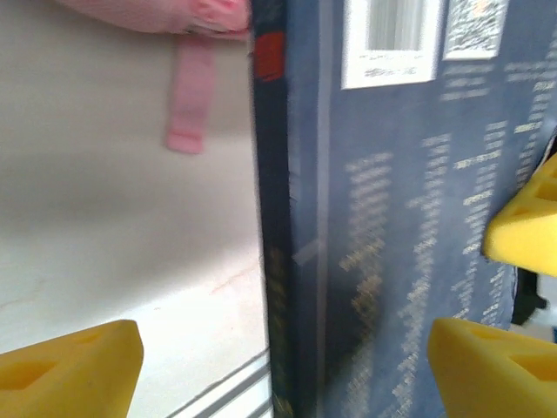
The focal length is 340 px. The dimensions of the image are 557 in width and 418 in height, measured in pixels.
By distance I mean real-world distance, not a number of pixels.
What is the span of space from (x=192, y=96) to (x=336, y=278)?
8.12 inches

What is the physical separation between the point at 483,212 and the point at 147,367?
0.21m

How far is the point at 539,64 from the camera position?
10.6cm

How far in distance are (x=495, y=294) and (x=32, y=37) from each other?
251 mm

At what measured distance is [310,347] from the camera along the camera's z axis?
0.245 ft

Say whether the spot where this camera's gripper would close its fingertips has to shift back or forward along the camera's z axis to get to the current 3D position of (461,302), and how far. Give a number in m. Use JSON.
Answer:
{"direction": "forward", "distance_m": 0.027}

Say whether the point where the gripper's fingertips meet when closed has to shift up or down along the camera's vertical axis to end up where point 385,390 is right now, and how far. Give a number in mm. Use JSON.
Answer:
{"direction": "down", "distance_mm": 21}

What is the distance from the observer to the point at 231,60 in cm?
26.8

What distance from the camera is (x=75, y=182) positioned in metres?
0.19

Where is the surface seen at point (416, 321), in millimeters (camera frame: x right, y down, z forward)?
(42, 35, 104)

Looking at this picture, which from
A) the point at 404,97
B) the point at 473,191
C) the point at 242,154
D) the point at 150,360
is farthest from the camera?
the point at 242,154

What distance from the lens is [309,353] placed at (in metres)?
0.07

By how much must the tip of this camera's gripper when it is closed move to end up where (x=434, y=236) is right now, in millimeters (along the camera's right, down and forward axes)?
(43, -27, 3)

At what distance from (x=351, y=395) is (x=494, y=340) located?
0.130 ft

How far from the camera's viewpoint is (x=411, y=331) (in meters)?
0.10

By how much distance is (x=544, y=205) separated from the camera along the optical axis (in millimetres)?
119

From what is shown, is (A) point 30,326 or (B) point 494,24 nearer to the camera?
(B) point 494,24

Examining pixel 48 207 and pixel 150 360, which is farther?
pixel 150 360

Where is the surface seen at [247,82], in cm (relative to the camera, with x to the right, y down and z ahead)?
(-2.6, -10.3, 27.9)

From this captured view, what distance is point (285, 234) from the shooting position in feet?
0.21

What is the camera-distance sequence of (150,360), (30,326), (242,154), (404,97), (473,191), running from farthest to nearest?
(242,154) → (150,360) → (30,326) → (473,191) → (404,97)

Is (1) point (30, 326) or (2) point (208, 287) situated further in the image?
(2) point (208, 287)

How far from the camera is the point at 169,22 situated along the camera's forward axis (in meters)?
0.17

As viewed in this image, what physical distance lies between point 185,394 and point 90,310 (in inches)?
3.55

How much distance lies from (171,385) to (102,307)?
7.3 cm

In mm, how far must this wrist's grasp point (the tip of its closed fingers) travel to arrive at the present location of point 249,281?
185

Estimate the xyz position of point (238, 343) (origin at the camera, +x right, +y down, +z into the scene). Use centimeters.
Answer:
(-3.2, 10.5, 26.5)
